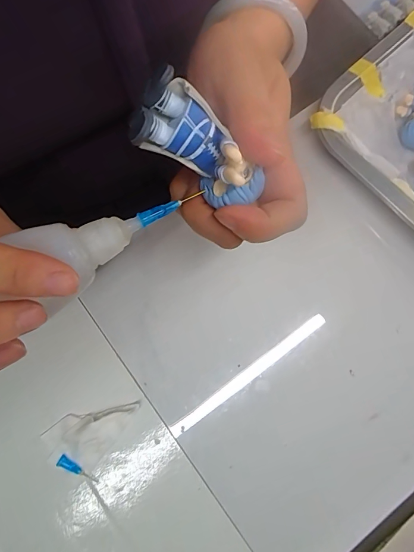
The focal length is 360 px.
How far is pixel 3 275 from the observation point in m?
0.118

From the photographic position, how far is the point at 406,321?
0.261m

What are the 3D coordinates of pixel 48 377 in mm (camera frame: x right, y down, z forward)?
(-146, 94, 328)

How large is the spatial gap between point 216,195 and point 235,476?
19.5 centimetres

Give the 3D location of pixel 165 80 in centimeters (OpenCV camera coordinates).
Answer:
(-1.4, -6.7, 12.2)

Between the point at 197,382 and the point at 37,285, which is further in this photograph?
the point at 197,382

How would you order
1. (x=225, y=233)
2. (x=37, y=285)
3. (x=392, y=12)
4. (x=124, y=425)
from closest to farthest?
(x=37, y=285)
(x=225, y=233)
(x=124, y=425)
(x=392, y=12)

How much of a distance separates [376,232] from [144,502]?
15.41 inches

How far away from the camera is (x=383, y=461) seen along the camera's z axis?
240 millimetres

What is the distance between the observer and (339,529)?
22.7 cm

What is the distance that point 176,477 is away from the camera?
0.463 meters

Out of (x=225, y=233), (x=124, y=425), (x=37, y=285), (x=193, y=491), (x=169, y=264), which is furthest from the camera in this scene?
(x=193, y=491)

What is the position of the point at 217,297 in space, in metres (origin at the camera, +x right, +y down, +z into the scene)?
(0.008, 0.017, 0.272)

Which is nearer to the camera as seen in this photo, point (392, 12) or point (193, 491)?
point (193, 491)

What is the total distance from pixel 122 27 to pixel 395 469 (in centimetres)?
30.5

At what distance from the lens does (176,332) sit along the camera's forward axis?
264 millimetres

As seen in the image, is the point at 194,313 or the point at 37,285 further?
the point at 194,313

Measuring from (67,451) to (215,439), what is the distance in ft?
0.334

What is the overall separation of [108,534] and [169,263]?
307 mm

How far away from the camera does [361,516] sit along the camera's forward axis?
9.04 inches

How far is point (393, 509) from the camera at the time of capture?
0.754ft

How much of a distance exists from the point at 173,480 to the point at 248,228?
42.4 centimetres

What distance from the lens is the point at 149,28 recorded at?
0.577 feet
